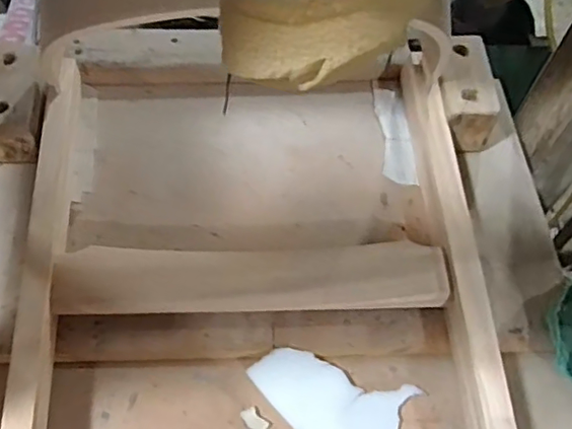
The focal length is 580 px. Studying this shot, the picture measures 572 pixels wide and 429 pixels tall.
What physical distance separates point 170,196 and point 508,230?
43.6 centimetres

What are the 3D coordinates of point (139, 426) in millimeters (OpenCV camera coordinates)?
(-164, 238, 609)

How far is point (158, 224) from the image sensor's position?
73.2 centimetres

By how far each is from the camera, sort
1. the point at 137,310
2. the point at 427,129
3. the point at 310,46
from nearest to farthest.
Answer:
the point at 310,46 < the point at 137,310 < the point at 427,129

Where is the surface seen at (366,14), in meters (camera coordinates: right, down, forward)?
(0.016, -0.040, 0.125)

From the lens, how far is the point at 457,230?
26.48 inches

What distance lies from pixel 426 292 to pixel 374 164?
216 millimetres

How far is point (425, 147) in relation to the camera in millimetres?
774

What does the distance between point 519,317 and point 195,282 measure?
38.3 centimetres

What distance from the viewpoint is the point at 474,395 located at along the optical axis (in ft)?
1.941

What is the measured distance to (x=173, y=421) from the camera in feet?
2.016

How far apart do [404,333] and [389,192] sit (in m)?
0.197

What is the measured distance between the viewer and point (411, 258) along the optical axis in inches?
26.62

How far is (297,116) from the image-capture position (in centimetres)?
84.6

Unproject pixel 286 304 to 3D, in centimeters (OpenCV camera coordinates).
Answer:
(-0.1, 10.4, 64.5)

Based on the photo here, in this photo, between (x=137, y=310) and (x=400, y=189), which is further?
(x=400, y=189)

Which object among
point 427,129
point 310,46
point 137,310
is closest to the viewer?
point 310,46

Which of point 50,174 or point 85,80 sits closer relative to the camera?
point 50,174

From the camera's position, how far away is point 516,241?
755 mm

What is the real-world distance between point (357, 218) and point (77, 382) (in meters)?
0.398

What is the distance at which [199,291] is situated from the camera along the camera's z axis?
64.1 cm

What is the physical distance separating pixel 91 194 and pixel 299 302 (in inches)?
12.28
